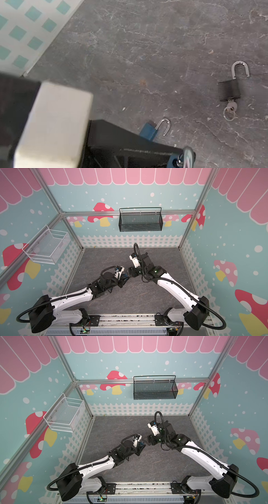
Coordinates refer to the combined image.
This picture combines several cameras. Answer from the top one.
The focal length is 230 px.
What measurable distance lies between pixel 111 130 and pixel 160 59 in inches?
11.49

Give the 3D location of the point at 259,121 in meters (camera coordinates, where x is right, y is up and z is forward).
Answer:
(0.184, -0.051, 0.310)

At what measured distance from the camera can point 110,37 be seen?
54.0cm

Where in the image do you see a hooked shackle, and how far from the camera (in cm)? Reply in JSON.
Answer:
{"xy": [167, 120], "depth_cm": 38.9}

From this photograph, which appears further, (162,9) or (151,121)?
(162,9)

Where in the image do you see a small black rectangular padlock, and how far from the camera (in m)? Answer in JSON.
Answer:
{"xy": [228, 89], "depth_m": 0.340}

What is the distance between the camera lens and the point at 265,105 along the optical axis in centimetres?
31.2

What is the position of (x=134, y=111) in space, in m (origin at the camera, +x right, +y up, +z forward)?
(0.005, -0.046, 0.437)

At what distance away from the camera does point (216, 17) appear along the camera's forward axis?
1.340 feet

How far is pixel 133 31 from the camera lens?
50.8 cm

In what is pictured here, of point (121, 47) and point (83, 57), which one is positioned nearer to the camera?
point (121, 47)

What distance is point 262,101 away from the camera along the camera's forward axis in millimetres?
317

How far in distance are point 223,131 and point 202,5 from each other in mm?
234

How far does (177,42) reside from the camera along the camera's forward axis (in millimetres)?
437

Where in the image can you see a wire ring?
(228, 114)

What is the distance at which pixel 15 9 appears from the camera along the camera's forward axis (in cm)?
64.5

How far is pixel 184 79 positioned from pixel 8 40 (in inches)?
19.34

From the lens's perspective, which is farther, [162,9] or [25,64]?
[25,64]

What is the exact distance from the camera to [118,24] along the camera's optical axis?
54.1cm

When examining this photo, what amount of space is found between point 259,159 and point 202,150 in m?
0.085
